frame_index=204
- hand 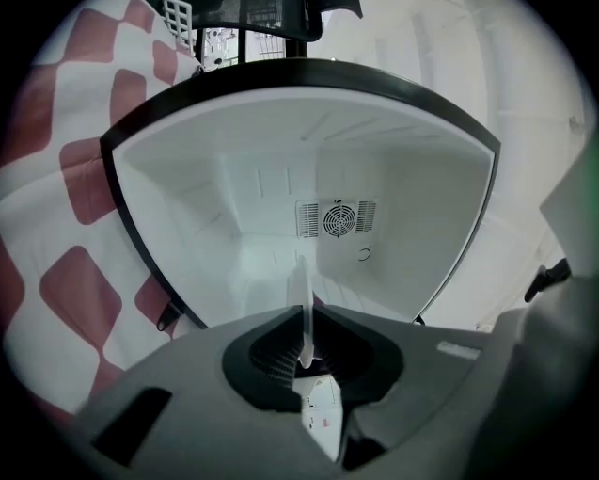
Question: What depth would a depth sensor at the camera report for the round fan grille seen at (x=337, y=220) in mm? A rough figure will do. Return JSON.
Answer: {"answer_mm": 351}

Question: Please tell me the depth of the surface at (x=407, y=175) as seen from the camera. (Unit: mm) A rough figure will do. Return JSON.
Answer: {"answer_mm": 244}

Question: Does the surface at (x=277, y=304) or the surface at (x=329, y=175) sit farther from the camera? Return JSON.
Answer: {"answer": "surface at (x=277, y=304)"}

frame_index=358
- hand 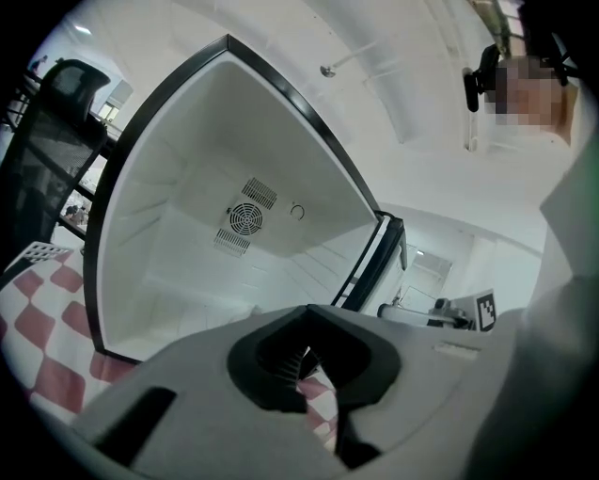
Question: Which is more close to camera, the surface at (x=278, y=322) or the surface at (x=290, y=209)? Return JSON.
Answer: {"answer": "surface at (x=278, y=322)"}

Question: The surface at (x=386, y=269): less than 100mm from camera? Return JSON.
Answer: {"answer": false}

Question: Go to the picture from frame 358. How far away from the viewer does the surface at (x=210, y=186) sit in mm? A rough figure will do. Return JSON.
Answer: {"answer_mm": 289}

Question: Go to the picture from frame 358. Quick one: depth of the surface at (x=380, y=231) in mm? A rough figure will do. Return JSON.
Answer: {"answer_mm": 301}

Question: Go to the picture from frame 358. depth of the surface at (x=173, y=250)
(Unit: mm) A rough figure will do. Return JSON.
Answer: {"answer_mm": 281}

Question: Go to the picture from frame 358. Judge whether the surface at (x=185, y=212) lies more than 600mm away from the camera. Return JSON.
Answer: {"answer": false}

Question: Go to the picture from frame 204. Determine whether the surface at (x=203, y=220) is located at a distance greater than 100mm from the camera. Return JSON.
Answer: {"answer": true}

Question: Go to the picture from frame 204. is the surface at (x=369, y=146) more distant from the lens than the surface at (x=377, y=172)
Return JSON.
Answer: {"answer": false}

